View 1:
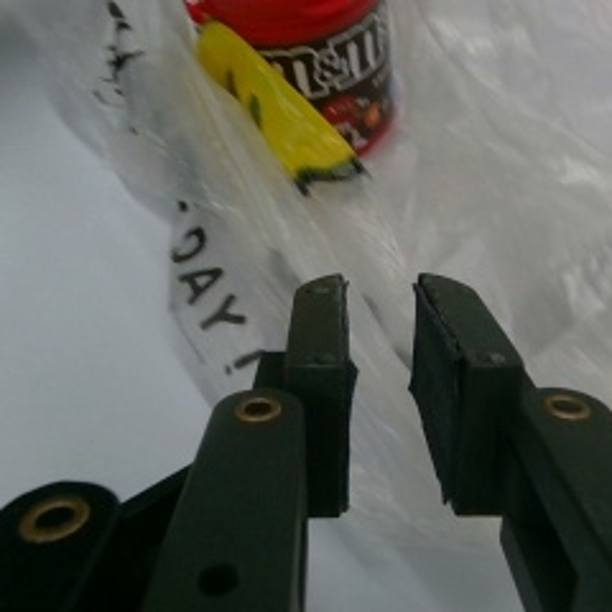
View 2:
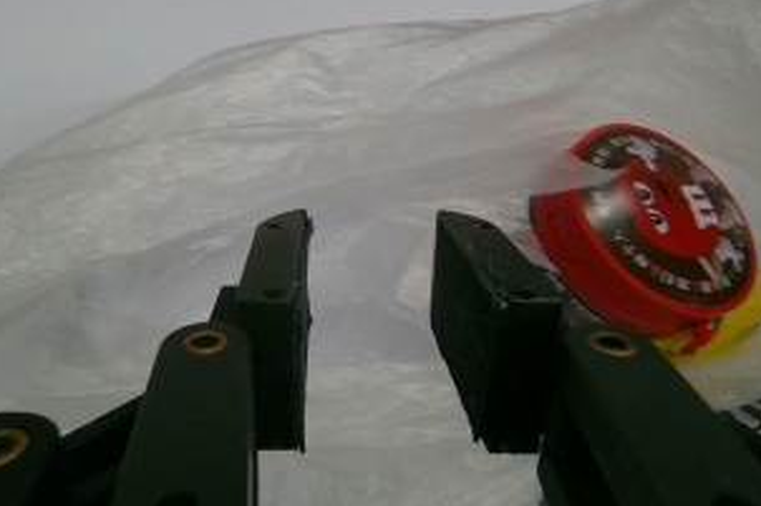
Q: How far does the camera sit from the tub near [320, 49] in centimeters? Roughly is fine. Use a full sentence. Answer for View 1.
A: In camera coordinates, the tub near [320, 49] has a depth of 18 cm.
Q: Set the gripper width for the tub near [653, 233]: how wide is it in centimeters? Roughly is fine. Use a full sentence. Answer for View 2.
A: The real-world width of the tub near [653, 233] is close to 5 cm.
